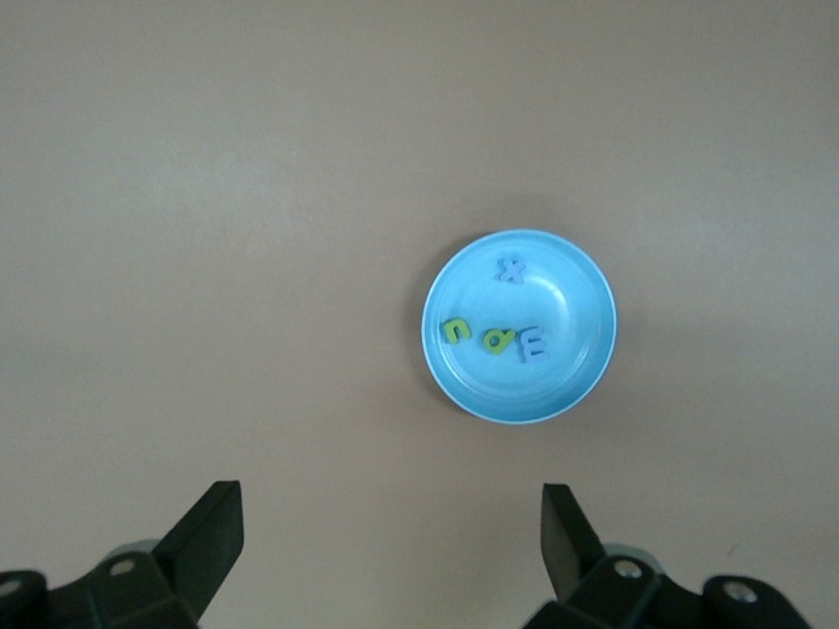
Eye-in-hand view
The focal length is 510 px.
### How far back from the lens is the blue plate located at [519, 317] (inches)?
21.1

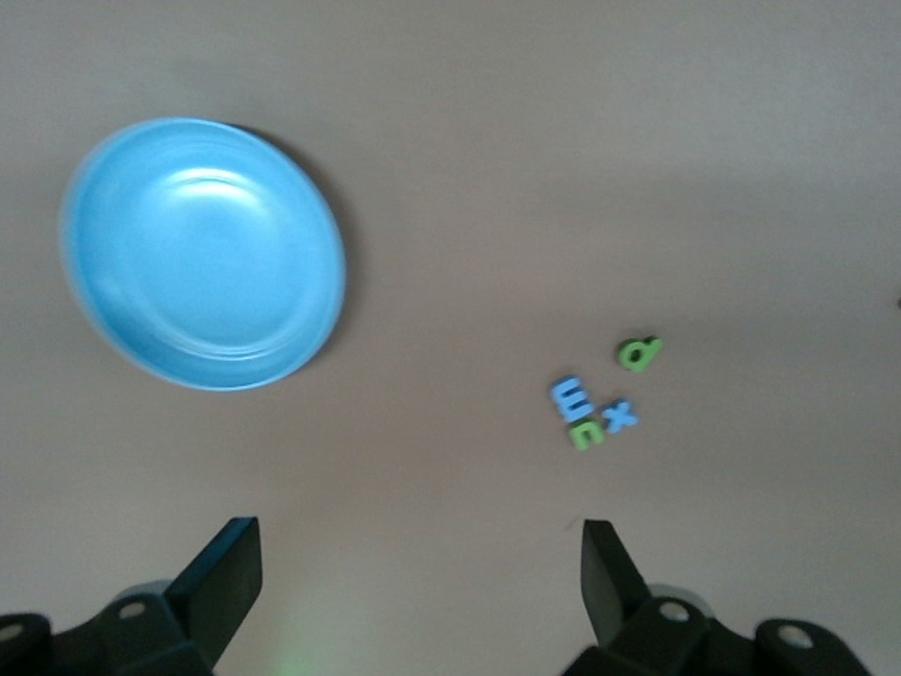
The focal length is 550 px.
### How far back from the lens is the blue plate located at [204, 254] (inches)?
16.3

